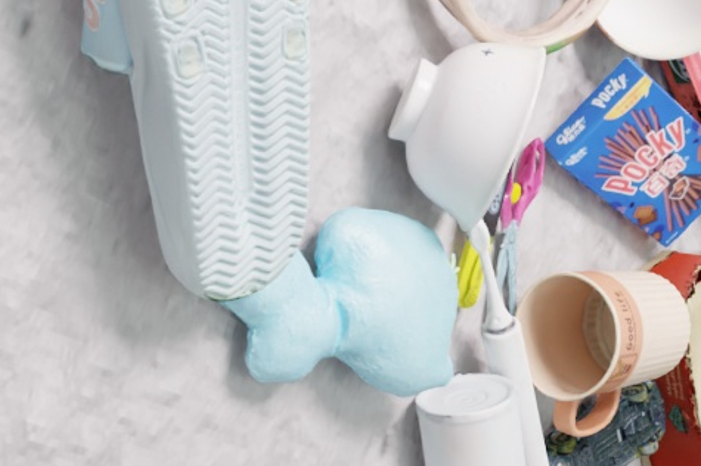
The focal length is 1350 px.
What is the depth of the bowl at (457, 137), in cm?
78.9
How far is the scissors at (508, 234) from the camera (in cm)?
89.6
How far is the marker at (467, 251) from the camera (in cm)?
84.6
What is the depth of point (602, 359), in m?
0.882
